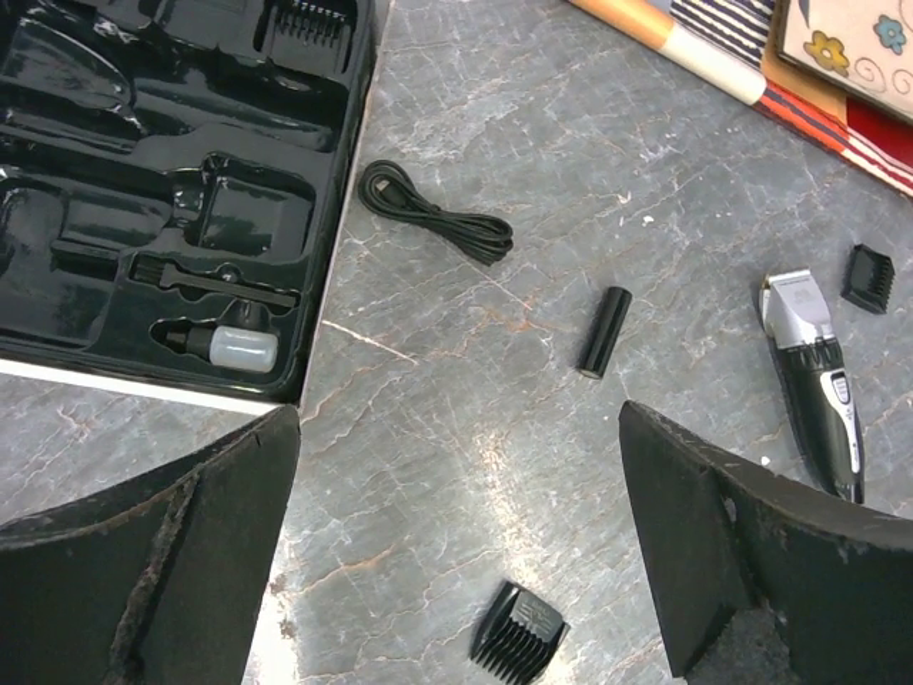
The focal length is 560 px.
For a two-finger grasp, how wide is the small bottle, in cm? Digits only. 2.0
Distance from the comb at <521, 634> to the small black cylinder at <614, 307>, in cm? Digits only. 22.2
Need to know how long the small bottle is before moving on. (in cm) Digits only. 5.5
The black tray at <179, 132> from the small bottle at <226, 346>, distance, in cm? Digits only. 12.6
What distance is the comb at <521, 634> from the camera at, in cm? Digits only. 34.4
